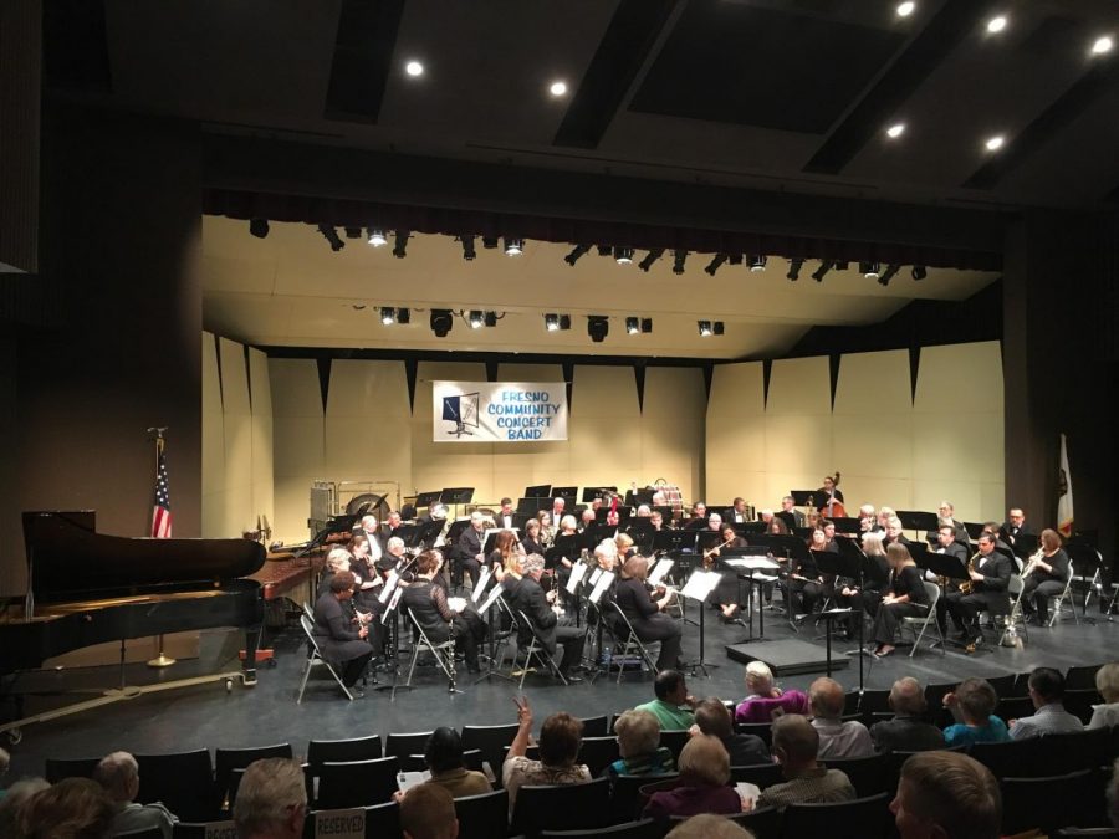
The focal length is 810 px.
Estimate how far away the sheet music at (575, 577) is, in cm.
868.0
